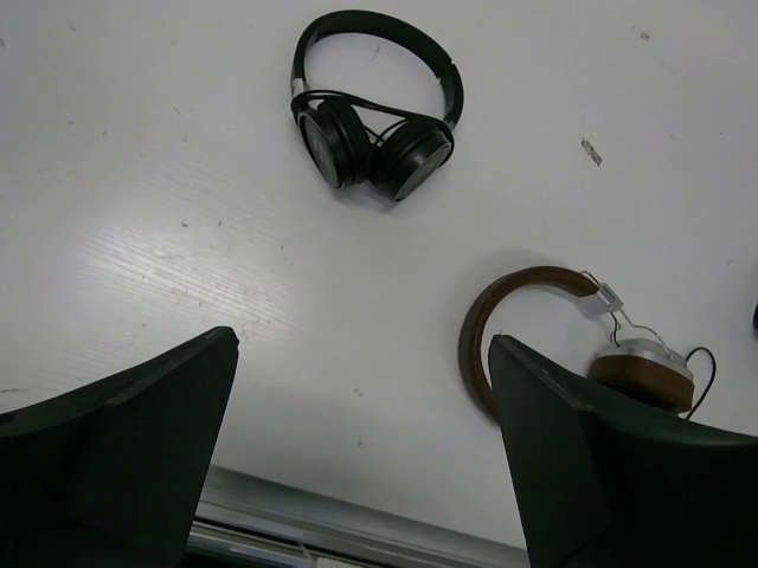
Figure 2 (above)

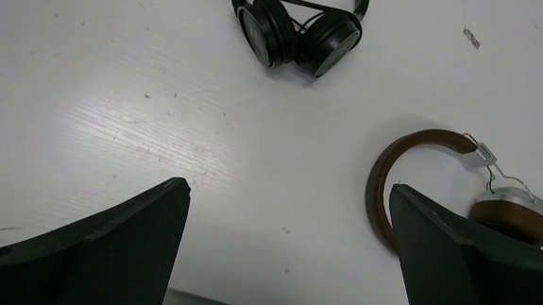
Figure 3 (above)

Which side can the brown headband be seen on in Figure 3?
right
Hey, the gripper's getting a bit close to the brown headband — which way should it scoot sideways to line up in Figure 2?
right
